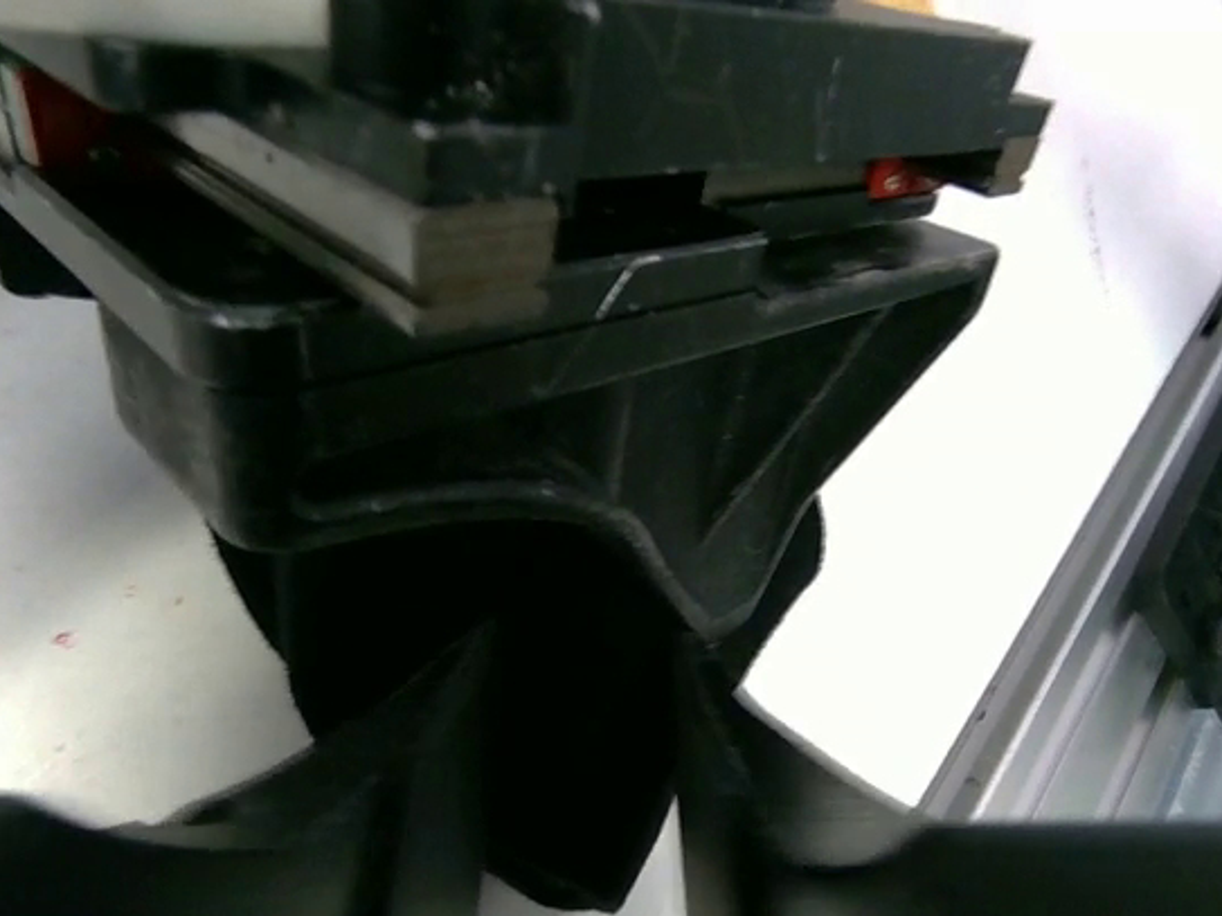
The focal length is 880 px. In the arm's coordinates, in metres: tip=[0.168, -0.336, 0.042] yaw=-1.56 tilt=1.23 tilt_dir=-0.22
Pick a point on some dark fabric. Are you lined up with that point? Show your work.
Dark fabric: pixel (554, 741)
Going straight down, the gripper lands at: (585, 650)
Error right in the picture ≈ -0.002 m
Error up in the picture ≈ -0.015 m
Picture right, in the arm's axes = (cos(yaw), sin(yaw)) = (cos(-1.56), sin(-1.56)) = (0.011, -1.000)
Picture up, in the arm's axes = (-sin(yaw), cos(yaw)) = (1.000, 0.011)
Move = error right × picture right + error up × picture up = -0.002 × (0.011, -1.000) + (-0.015) × (1.000, 0.011) = (-0.015, 0.002) m
Target = tip + move = (0.168, -0.336) + (-0.015, 0.002) = (0.153, -0.334) m
Distance to move = √((-0.015)² + 0.002²) = 0.015 m
Lined up (within 0.02 m)? 0.015 < 0.02, so yes
